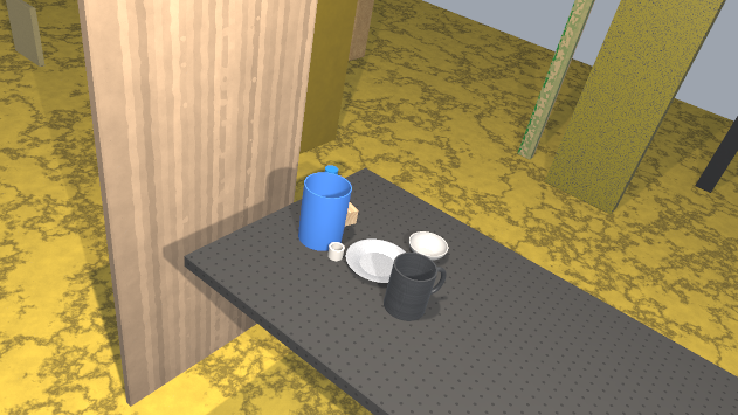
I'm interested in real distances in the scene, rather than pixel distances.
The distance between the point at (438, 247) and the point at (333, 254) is 0.24 m.
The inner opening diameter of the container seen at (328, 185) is 0.09 m.
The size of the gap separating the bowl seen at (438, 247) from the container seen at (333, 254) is 0.14 m.
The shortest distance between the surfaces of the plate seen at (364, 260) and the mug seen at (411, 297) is 0.01 m.
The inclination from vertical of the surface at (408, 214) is 90 degrees.
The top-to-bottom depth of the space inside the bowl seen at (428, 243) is 0.03 m.
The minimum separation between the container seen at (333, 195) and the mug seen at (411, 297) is 0.16 m.
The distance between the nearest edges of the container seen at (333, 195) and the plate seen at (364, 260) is 0.03 m.
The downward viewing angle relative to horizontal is 33 degrees.
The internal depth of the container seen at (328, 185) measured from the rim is 0.13 m.
